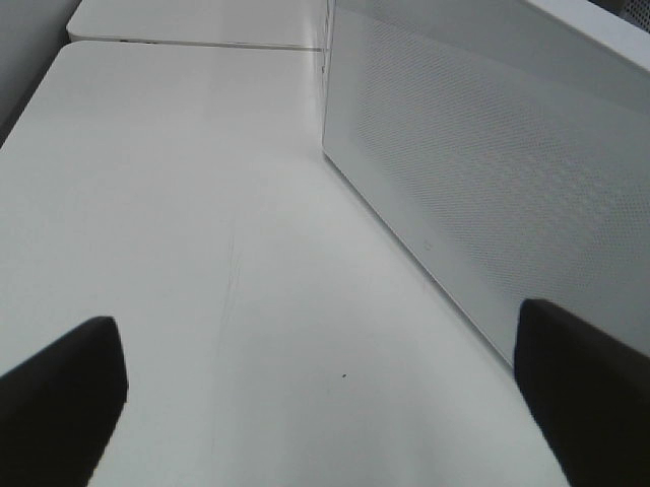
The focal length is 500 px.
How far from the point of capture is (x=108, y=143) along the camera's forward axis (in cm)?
54.5

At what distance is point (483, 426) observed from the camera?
1.183 ft

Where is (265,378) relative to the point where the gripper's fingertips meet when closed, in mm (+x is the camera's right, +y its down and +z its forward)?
(-43, 86, 254)

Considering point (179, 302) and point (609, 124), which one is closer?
point (609, 124)

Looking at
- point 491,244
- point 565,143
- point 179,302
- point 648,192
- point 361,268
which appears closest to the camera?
point 648,192

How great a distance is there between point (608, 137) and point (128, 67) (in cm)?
57.4

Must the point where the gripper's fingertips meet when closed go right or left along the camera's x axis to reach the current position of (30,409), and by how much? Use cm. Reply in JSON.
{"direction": "left", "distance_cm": 4.9}

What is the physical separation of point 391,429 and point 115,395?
27.9 centimetres

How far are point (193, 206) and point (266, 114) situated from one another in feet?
0.55

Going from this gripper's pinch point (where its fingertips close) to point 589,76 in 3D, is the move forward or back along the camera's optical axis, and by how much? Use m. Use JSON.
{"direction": "forward", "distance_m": 0.133}

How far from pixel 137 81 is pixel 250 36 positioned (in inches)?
7.11

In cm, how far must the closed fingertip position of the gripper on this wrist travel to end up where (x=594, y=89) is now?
21.4

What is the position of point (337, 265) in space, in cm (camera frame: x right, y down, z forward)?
(1.3, 4.0, 45.0)

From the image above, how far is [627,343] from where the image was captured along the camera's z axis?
29.0cm

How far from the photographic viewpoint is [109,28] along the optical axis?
2.314 ft

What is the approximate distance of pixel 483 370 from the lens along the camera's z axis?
1.279 ft

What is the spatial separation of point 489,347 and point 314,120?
1.063ft

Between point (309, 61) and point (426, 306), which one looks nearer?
point (426, 306)

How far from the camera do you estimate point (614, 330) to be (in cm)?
29.2

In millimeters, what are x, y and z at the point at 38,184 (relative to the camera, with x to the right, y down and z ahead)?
(-281, -37, 498)

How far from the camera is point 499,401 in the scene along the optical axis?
37.4 centimetres

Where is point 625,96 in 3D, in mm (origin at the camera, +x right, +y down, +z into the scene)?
(144, -60, 242)

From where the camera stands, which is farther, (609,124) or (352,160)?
(352,160)

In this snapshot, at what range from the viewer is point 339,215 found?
19.38 inches

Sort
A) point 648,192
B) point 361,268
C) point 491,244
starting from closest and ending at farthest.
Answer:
point 648,192
point 491,244
point 361,268

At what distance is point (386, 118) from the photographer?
16.58 inches

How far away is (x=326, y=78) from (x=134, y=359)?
30.2 centimetres
